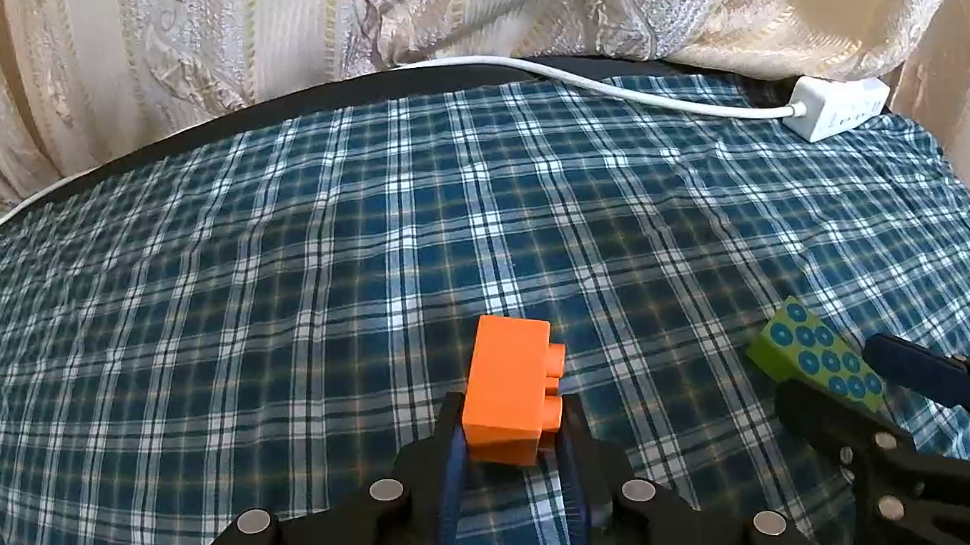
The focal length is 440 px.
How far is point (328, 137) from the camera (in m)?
0.24
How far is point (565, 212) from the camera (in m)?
0.20
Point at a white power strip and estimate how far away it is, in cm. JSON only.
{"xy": [835, 105], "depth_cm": 24.1}
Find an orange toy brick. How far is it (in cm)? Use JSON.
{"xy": [513, 411], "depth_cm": 10.2}
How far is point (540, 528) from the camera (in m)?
0.12
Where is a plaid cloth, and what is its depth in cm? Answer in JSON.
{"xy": [235, 324], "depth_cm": 16.0}
